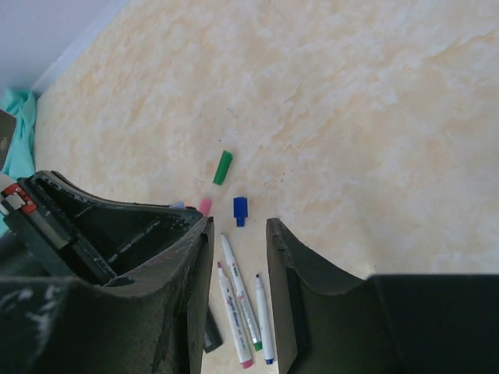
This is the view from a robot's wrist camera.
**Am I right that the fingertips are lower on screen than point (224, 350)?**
No.

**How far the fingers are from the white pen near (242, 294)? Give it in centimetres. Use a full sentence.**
Distance from the claw tips to the white pen near (242, 294) is estimated at 20.2 cm.

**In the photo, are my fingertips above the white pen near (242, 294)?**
Yes.

